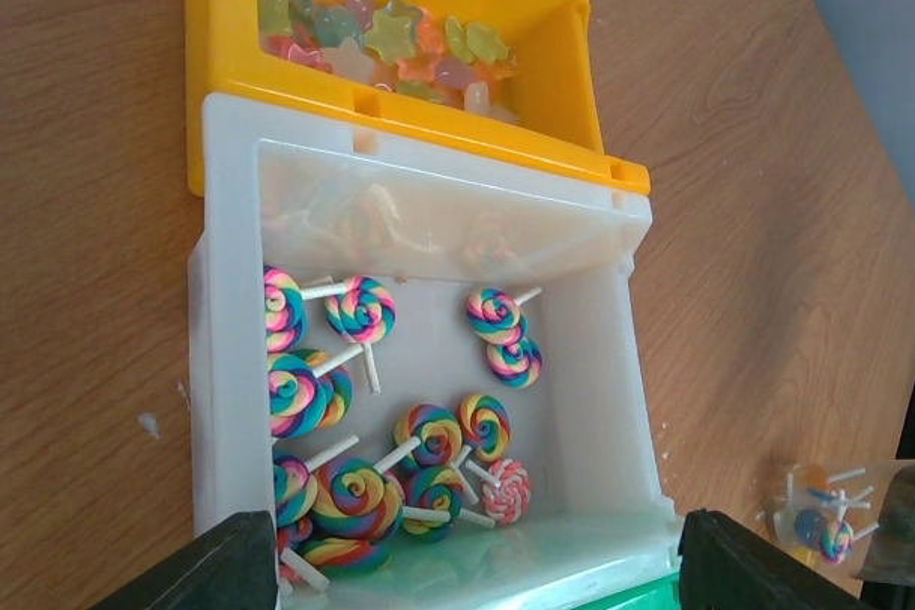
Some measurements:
Q: Estimate how far the white bin located at (x=311, y=196) sits to the left or right of the gripper tips. Measure in inches. Format: JSON Positive means right.
A: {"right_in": -1.7}
Q: vertical distance from gripper axis to the white bin located at (x=311, y=196) (end-effector frame) in inches? Format: JSON Use signs: + is up.
A: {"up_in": 1.6}
Q: How far forward is the white bin located at (x=311, y=196), measured from the fingertips along where the gripper points in inches? Format: JSON
A: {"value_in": 3.1}
